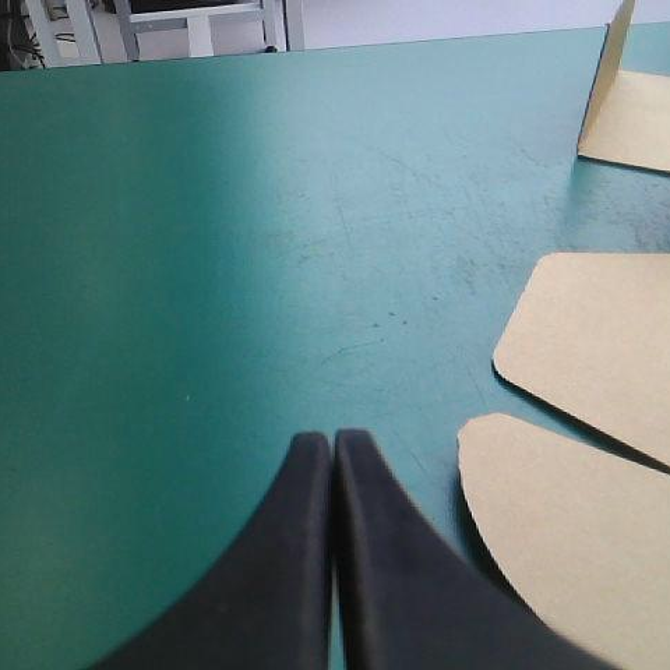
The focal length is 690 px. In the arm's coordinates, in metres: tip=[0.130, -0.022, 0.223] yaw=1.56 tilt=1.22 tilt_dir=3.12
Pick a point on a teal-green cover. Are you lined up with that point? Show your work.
Teal-green cover: pixel (165, 279)
Where the gripper would land if lowered vertically: below the image
Error right in the image ≈ -0.098 m
Error up in the image ≈ 0.276 m
Image right, in the arm's axes = (cos(yaw), sin(yaw)) = (cos(1.56), sin(1.56)) = (0.011, 1.000)
Image up, in the arm's axes = (-sin(yaw), cos(yaw)) = (-1.000, 0.011)
Move = error right · image right + error up · image up = -0.098 · (0.011, 1.000) + 0.276 · (-1.000, 0.011) = (-0.277, -0.095) m
Target = tip + move = (0.130, -0.022) + (-0.277, -0.095) = (-0.147, -0.117) m
Distance to move = √((-0.277)² + (-0.095)²) = 0.293 m
Lined up (within 0.02 m)? 0.293 ≥ 0.02, so no
